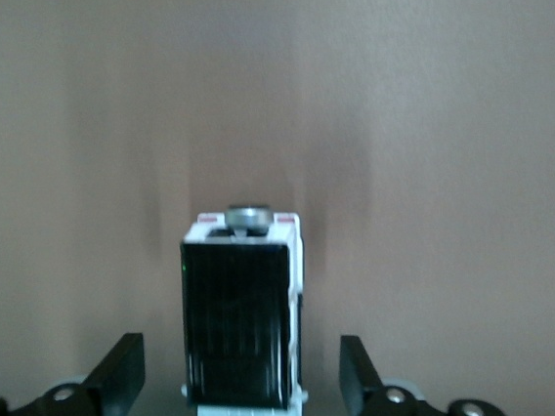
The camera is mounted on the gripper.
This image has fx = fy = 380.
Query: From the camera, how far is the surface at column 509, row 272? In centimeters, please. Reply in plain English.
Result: The surface at column 509, row 272 is at a depth of 14 cm.
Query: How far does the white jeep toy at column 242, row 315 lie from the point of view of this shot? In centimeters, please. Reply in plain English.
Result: Seen from the camera, the white jeep toy at column 242, row 315 lies at a depth of 13 cm.
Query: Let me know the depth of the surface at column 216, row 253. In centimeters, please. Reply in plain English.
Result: Along the camera's viewing axis, the surface at column 216, row 253 is 13 cm out.
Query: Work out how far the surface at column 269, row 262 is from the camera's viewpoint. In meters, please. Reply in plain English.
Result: Seen from the camera, the surface at column 269, row 262 lies at a depth of 0.13 m.
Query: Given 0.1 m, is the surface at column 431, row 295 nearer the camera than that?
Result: No
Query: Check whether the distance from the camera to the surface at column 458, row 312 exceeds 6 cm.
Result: Yes
